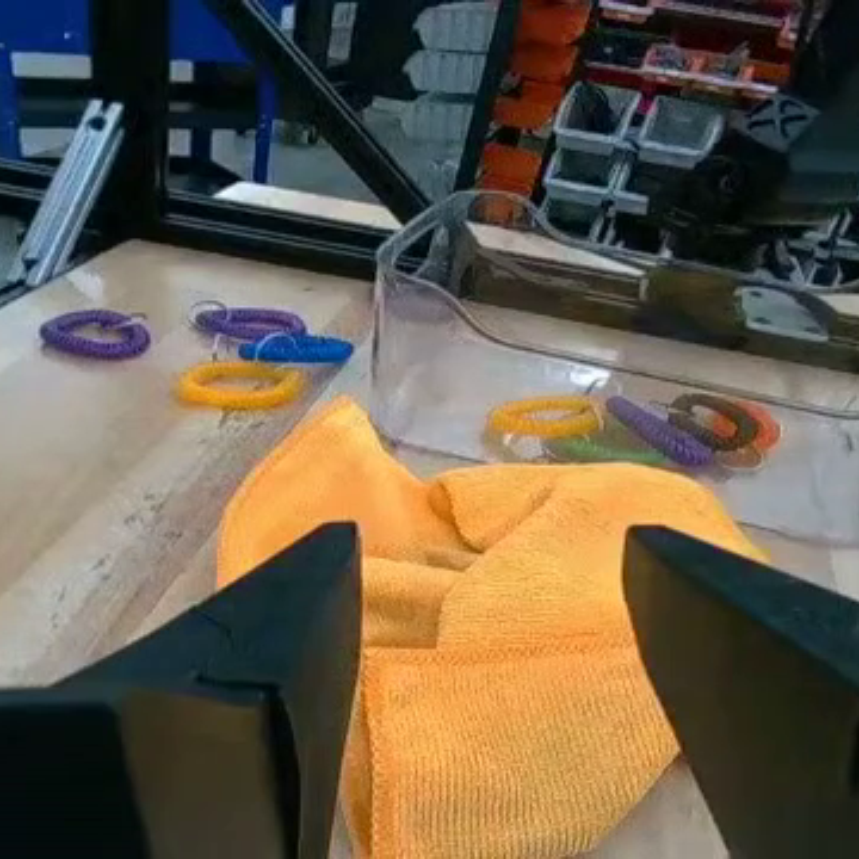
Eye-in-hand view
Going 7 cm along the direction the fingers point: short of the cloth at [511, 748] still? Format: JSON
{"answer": true}
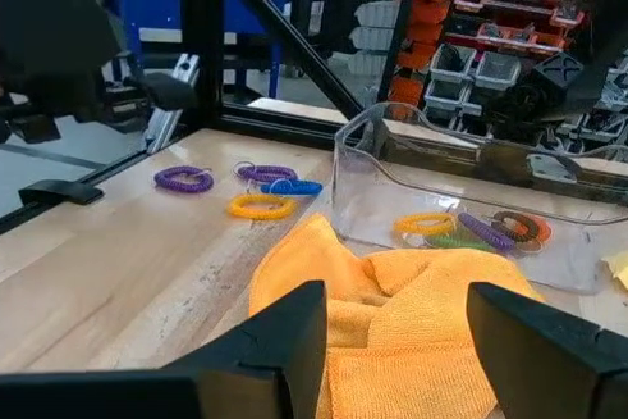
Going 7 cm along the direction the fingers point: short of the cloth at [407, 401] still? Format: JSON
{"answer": true}
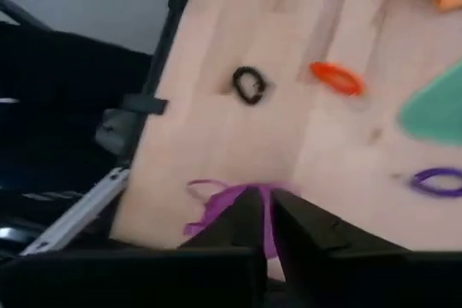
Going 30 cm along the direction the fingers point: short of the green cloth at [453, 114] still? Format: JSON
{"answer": false}
